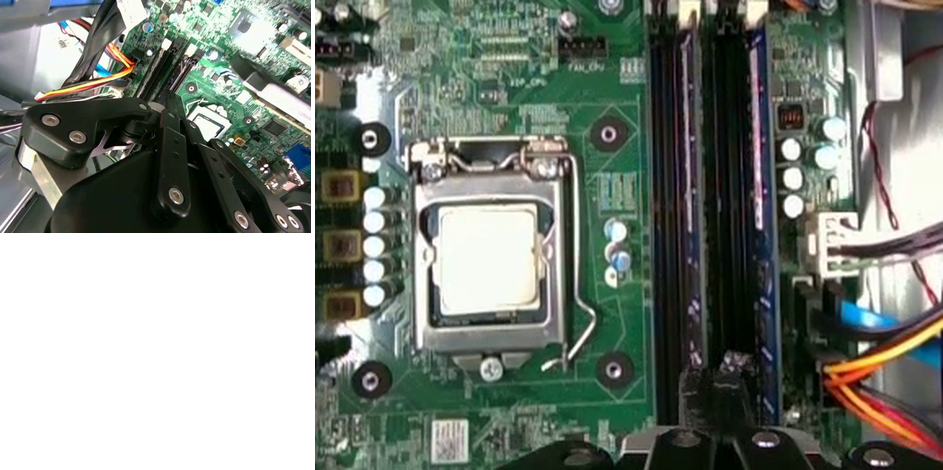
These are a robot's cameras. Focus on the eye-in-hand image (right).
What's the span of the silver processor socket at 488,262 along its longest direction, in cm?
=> 7.1 centimetres.
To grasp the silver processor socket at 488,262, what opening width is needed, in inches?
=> 2.0 inches.
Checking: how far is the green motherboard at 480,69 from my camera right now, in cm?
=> 20.7 centimetres.
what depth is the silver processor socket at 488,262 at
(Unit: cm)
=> 19.8 centimetres.
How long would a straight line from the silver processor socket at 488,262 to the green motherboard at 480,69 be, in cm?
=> 6.1 centimetres.
